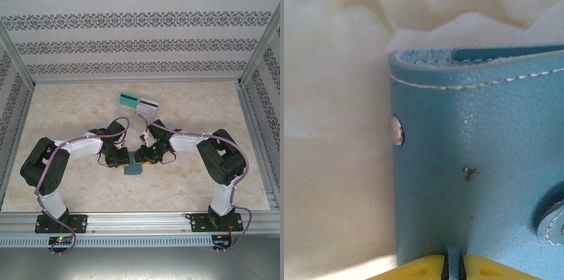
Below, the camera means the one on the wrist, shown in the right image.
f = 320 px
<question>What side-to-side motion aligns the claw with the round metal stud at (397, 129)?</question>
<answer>Left by 13 millimetres</answer>
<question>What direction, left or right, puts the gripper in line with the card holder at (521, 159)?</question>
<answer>Right</answer>
